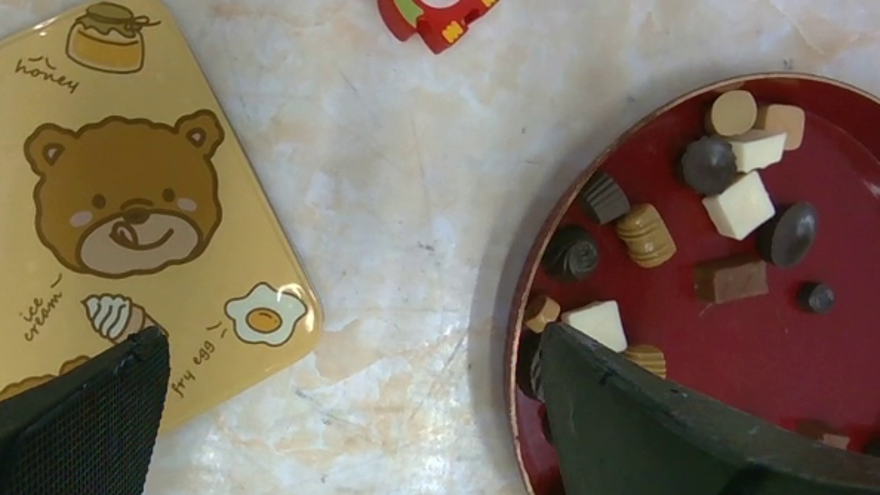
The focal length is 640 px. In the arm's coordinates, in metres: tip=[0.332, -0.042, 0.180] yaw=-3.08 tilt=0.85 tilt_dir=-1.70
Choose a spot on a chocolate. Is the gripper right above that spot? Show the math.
Chocolate: at (785, 236)
Where the gripper would land: (284, 286)
Gap right in the image ≈ 0.266 m
Gap up in the image ≈ 0.025 m
Image right, in the arm's axes = (cos(yaw), sin(yaw)) = (cos(-3.08), sin(-3.08)) = (-0.998, -0.062)
Image up, in the arm's axes = (-sin(yaw), cos(yaw)) = (0.062, -0.998)
Move = gap right × image right + gap up × image up = 0.266 × (-0.998, -0.062) + 0.025 × (0.062, -0.998) = (-0.264, -0.041) m
Goal = tip + move = (0.332, -0.042) + (-0.264, -0.041) = (0.068, -0.083) m
Length of the move = √((-0.264)² + (-0.041)²) = 0.267 m
Lined up (within 0.02 m)? 0.267 ≥ 0.02, so no
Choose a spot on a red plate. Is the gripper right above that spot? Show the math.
Red plate: at (860, 368)
Where the gripper would land: (284, 286)
Gap right in the image ≈ 0.347 m
Gap up in the image ≈ -0.054 m
Image right, in the arm's axes = (cos(yaw), sin(yaw)) = (cos(-3.08), sin(-3.08)) = (-0.998, -0.062)
Image up, in the arm's axes = (-sin(yaw), cos(yaw)) = (0.062, -0.998)
Move = gap right × image right + gap up × image up = 0.347 × (-0.998, -0.062) + (-0.054) × (0.062, -0.998) = (-0.350, 0.032) m
Goal = tip + move = (0.332, -0.042) + (-0.350, 0.032) = (-0.018, -0.010) m
Length of the move = √((-0.350)² + 0.032²) = 0.351 m
Lined up (within 0.02 m)? 0.351 ≥ 0.02, so no
